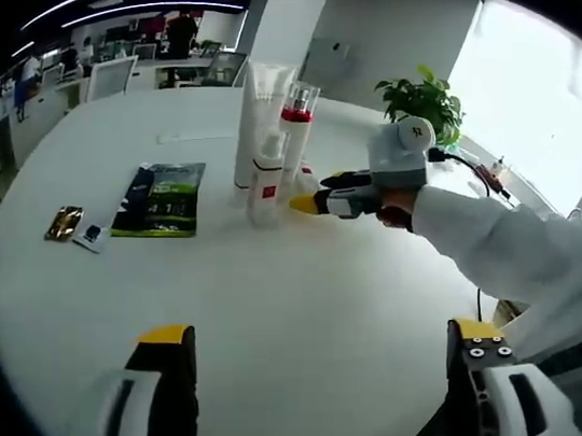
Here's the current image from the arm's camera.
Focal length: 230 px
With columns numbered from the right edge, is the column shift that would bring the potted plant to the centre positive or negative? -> positive
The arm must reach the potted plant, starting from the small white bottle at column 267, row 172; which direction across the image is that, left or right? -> right
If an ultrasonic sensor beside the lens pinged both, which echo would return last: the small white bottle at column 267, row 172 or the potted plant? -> the potted plant
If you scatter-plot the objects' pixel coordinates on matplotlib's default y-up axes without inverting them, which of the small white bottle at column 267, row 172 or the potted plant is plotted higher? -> the small white bottle
